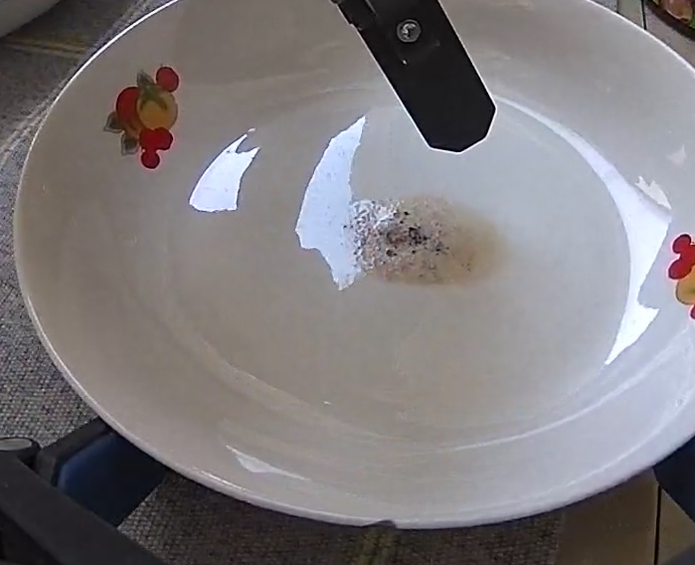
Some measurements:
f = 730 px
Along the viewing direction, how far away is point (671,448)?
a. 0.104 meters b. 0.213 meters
a.
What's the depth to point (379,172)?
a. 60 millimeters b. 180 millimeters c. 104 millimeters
b.
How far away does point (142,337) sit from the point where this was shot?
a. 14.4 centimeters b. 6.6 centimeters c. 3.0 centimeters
a.
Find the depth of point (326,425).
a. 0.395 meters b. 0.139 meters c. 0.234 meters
b.
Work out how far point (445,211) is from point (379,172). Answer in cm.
1.9 centimeters
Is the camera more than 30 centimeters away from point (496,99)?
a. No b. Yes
a.
